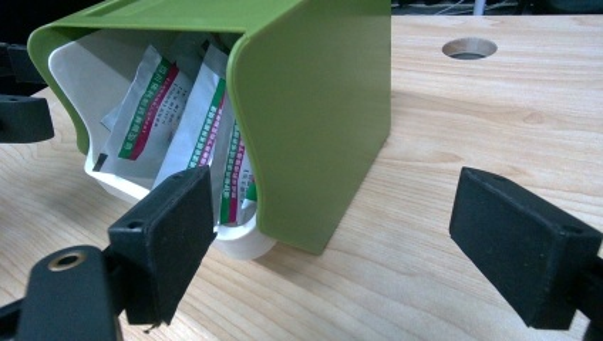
In terms of distance from the camera, by what margin does pixel (509, 158) exceed pixel (330, 14)? Answer in a sentence. Answer: The range offset of pixel (509, 158) beyond pixel (330, 14) is 0.076 meters.
Of pixel (215, 293) and pixel (413, 179), which sits deeper in the scene? Answer in a sentence. Answer: From the camera's viewpoint, the farther of pixel (215, 293) and pixel (413, 179) is pixel (413, 179).
i need the depth for pixel (324, 297)
Answer in a sentence. Answer: The scene depth at pixel (324, 297) is 0.160 meters.
From the camera, how far is pixel (51, 107)? Answer in a sentence. Answer: Along the camera's viewing axis, pixel (51, 107) is 0.413 meters out.
Need depth of pixel (135, 120) from the camera. Answer in a sentence. Answer: Pixel (135, 120) appears at a camera distance of 0.164 meters.
In three-dimensional space, how far apart are pixel (324, 297) and pixel (509, 158)? Answer in a sentence. Answer: The 3D distance between pixel (324, 297) and pixel (509, 158) comes to 0.149 meters.
Calculate the distance from pixel (330, 14) to pixel (215, 293). Answer in a sentence. Answer: The vector from pixel (330, 14) to pixel (215, 293) has a length of 0.153 meters.
